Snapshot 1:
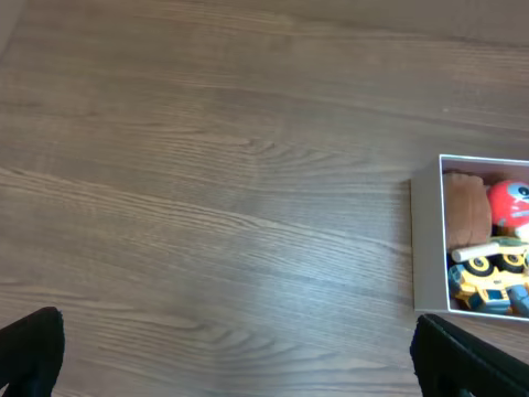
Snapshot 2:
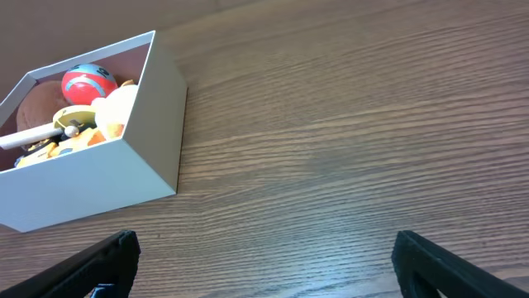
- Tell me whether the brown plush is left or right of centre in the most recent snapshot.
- left
